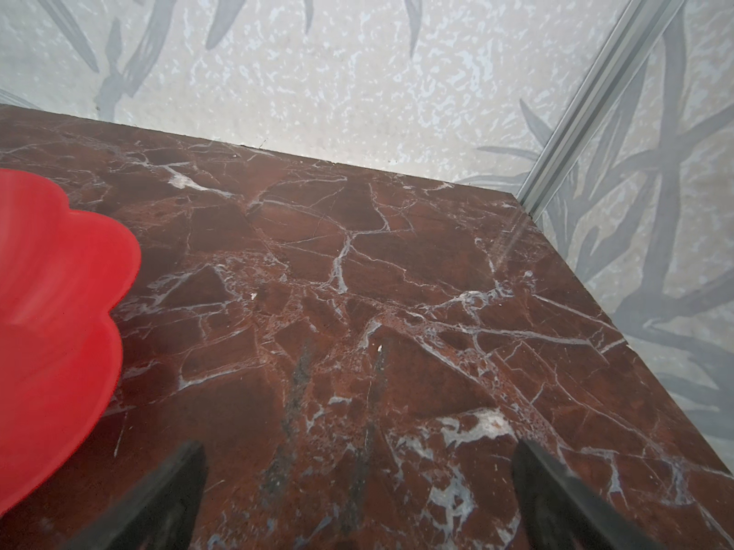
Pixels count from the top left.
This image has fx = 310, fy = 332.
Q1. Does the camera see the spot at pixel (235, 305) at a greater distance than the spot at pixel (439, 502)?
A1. yes

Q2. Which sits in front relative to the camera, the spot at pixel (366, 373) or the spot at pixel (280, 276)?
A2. the spot at pixel (366, 373)

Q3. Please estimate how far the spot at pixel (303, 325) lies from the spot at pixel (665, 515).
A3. about 25.1 cm

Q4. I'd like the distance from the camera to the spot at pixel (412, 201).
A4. about 39.2 cm

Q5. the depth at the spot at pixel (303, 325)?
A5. about 22.6 cm

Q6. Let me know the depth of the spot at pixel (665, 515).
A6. about 19.4 cm

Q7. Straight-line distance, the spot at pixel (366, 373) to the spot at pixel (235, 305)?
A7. about 10.5 cm

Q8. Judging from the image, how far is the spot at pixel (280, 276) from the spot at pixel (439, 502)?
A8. about 18.0 cm

